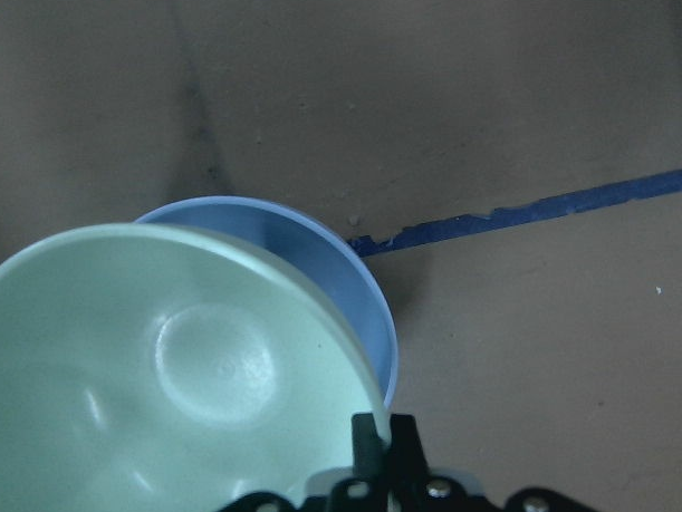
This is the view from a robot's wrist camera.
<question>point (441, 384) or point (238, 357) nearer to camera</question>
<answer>Point (238, 357).</answer>
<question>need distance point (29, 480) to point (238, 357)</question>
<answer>7.6 cm.</answer>
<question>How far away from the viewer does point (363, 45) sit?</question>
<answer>22.5 cm.</answer>
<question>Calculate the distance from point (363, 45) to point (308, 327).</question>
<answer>13.0 cm.</answer>
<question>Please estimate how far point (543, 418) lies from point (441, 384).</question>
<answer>5.6 cm.</answer>
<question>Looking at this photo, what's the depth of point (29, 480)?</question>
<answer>16.8 cm.</answer>
